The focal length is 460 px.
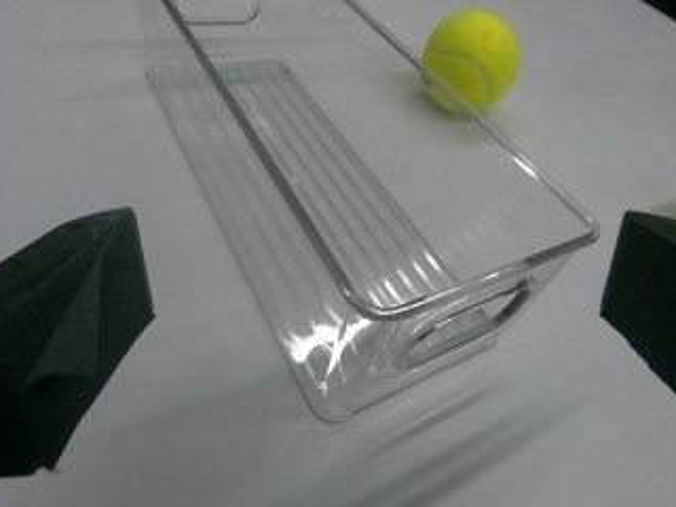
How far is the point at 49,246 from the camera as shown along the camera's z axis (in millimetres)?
71

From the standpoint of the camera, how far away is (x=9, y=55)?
282 mm

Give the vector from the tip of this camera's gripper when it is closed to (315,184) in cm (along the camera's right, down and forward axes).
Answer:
(-2.1, -3.3, 14.5)

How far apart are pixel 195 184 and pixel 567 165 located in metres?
0.251

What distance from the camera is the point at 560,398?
0.192 meters

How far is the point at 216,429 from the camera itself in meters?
0.159

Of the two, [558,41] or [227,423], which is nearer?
[227,423]

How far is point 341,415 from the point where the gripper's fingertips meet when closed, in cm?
9.0

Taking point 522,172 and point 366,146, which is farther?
point 366,146

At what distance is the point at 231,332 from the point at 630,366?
18.4 centimetres

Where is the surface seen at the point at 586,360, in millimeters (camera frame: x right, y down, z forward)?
(115, 50, 208)

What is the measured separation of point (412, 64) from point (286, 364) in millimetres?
146

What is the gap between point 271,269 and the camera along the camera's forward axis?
209mm

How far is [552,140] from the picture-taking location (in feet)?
1.108

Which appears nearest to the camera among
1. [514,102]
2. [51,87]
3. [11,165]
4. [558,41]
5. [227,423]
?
[227,423]

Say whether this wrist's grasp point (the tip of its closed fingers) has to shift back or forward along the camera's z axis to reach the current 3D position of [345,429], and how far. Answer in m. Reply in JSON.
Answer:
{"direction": "forward", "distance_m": 0.059}

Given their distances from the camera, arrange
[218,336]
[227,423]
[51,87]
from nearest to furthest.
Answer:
[227,423], [218,336], [51,87]

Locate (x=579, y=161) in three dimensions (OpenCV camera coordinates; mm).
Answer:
(176, -67, 325)

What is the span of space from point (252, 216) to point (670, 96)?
45.9 centimetres

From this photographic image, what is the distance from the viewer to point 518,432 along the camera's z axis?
17.8 centimetres

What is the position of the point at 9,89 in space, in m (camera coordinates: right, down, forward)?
(-0.183, -0.092, 0.262)

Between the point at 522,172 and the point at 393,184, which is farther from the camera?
the point at 393,184

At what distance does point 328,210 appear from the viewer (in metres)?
0.242

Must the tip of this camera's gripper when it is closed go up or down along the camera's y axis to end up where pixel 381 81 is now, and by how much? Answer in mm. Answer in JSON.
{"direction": "up", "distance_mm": 86}

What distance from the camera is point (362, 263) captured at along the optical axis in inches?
8.74

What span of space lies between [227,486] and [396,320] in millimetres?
83

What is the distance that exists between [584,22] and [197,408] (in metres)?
0.623
